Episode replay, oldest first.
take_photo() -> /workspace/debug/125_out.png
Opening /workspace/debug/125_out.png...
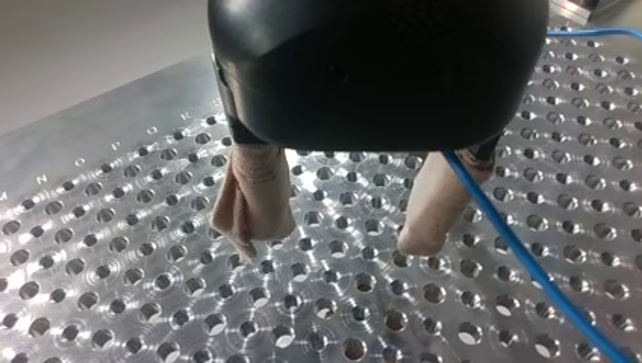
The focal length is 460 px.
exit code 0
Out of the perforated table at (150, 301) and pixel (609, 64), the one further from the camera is pixel (609, 64).
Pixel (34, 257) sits 0.210 meters from the camera.
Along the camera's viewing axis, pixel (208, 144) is 0.248 meters out.
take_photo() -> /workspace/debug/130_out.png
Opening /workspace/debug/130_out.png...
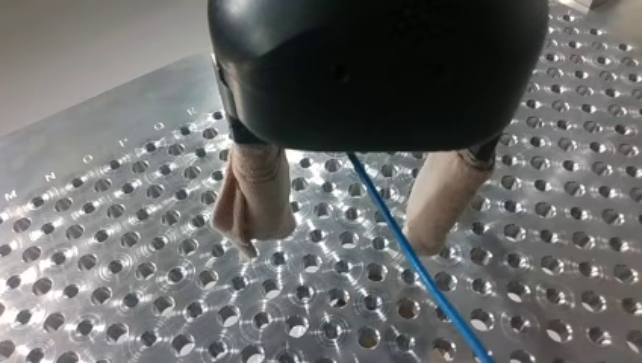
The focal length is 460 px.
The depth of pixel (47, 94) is 0.282 meters.
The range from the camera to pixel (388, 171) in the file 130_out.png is 0.228 meters.
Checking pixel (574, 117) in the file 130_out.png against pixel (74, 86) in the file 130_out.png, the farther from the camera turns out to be pixel (74, 86) in the file 130_out.png.
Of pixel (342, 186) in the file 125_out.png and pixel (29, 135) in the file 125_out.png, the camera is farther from pixel (29, 135) in the file 125_out.png.
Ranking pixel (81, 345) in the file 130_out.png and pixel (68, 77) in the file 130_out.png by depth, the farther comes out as pixel (68, 77) in the file 130_out.png.
